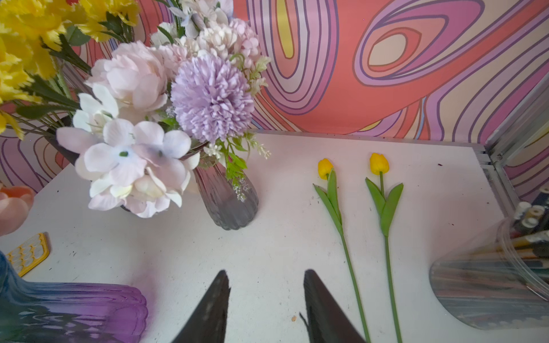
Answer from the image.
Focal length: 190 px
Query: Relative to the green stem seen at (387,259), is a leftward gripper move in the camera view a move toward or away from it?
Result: Away from.
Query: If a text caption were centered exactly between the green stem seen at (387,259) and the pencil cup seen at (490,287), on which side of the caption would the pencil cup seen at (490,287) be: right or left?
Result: Right.
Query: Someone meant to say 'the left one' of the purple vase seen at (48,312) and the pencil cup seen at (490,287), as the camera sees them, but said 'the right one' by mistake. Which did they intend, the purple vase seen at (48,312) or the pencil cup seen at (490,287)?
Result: The purple vase.
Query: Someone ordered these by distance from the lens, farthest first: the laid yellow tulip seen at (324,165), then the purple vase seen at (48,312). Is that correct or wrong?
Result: Correct.
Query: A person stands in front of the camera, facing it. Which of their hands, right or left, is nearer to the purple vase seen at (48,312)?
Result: Right.
